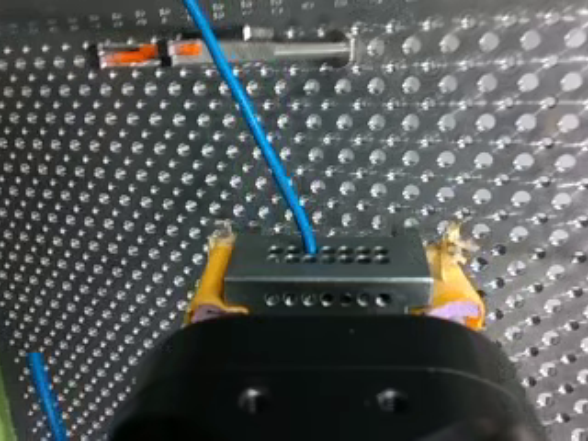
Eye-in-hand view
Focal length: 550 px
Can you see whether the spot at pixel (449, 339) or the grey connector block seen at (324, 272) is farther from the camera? The grey connector block seen at (324, 272).
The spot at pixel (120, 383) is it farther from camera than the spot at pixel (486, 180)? Yes.
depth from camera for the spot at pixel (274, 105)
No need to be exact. Around 348 mm.
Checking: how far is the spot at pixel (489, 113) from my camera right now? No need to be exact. Around 289 mm.
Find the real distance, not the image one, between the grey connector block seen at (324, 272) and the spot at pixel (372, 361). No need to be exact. Around 40 mm.
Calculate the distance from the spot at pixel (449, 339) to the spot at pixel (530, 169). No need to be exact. Around 234 mm.
